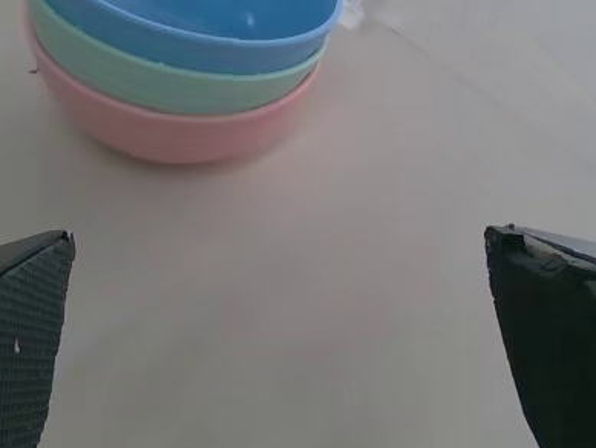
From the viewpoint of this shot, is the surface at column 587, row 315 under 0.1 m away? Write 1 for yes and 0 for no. 1
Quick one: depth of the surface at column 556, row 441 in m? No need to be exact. 0.09
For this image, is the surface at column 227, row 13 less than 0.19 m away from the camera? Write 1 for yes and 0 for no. 0
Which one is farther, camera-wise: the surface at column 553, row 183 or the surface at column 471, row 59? surface at column 471, row 59
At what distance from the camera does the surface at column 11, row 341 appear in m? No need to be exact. 0.07
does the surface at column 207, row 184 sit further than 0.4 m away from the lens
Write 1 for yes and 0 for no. 0
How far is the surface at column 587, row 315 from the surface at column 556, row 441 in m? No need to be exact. 0.02
